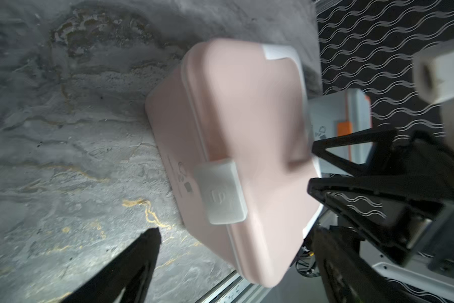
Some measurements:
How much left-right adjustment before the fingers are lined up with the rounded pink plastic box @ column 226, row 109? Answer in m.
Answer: left 0.009 m
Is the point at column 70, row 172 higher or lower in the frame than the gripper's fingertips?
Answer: higher
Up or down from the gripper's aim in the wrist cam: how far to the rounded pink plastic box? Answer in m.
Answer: up 0.051 m
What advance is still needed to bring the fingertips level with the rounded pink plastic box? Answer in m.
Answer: 0.064 m
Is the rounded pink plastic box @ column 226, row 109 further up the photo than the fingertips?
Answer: yes
